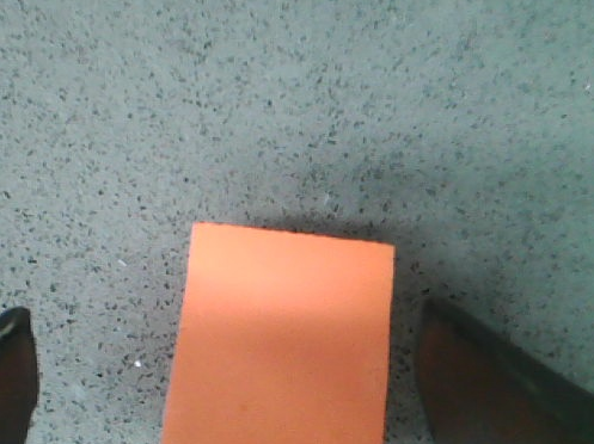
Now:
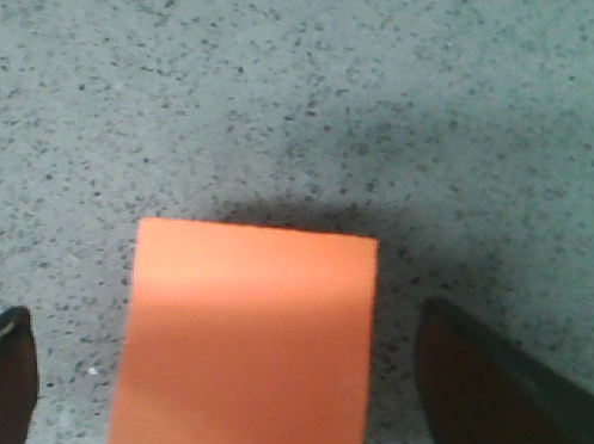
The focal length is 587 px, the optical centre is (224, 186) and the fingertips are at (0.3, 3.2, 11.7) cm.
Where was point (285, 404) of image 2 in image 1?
[316, 385]
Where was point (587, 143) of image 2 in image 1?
[578, 173]
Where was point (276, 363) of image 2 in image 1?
[309, 351]
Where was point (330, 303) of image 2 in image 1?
[354, 300]
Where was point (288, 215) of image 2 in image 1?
[312, 230]
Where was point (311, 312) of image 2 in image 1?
[338, 307]
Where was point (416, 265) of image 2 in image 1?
[427, 277]
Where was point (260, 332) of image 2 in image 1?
[295, 323]
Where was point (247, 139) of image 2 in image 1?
[276, 163]
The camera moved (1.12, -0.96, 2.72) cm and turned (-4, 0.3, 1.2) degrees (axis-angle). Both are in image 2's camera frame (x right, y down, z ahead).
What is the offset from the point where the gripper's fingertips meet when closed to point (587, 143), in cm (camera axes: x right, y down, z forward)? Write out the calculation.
Same point in image 1: (578, 173)
Lens distortion: small
Without the rotation = (578, 173) rotated by (4, -0.3, -1.2) degrees = (575, 125)
Disparity in y = 125 - 143 = -18 px
Pixels from centre = 125 - 186 = -61 px
Depth = (focal length × move down - pixels from centre × move ahead) / disparity = (587 × (-0.96) - (-61) × 2.72) / (-18) = (-563.52 - (-165.92)) / (-18) = -397.6 / (-18) = 22.1 cm
Right of the camera ≈ 13.5 cm
Down from the camera ≈ -1.6 cm
From the fingertips = (right, down, depth) - fingertips = (13.5, -1.6, 22.1) - (0.3, 3.2, 11.7) = (13.2, -4.8, 10.4) cm
If I closed now, would that point be between the fingertips? no
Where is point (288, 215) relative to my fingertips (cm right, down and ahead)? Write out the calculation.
Same point in image 1: (312, 230)
Lens distortion: small
Without the rotation = (312, 230) rotated by (4, -0.3, -1.2) degrees = (309, 187)
Disparity in y = 187 - 215 = -28 px
Pixels from centre = 187 - 186 = 1 px
Depth = (focal length × move down - pixels from centre × move ahead) / disparity = (587 × (-0.96) - 1 × 2.72) / (-28) = (-563.52 - 2.72) / (-28) = -566.24 / (-28) = 20.2 cm
Right of the camera = (x - centre x) × depth / focal length = (288 - 224) × 20.2 / 587 = 2.2 cm
Down from the camera = (y - centre y) × depth / focal length = (215 - 186) × 20.2 / 587 = 1.0 cm
From the fingertips = (right, down, depth) - fingertips = (2.2, 1.0, 20.2) - (0.3, 3.2, 11.7) = (1.9, -2.2, 8.5) cm
If I closed now, would that point be between the fingertips? no
